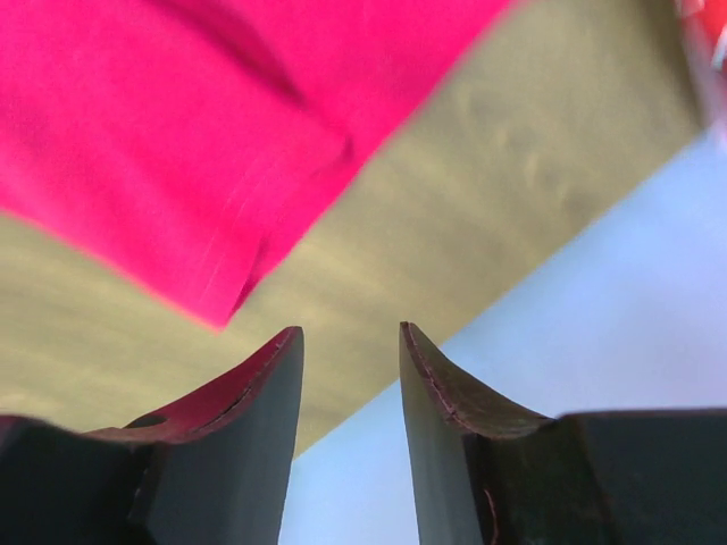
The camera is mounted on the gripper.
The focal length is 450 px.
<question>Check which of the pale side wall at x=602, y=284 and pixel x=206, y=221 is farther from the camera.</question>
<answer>The pale side wall at x=602, y=284 is the more distant one.</answer>
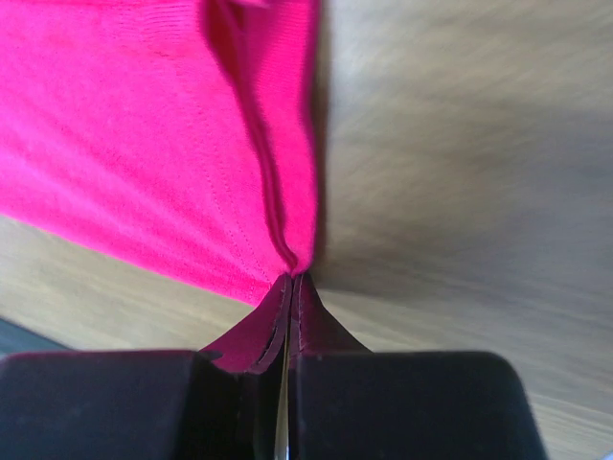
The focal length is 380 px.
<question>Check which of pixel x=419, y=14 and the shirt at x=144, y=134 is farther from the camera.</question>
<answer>The shirt at x=144, y=134 is the more distant one.</answer>
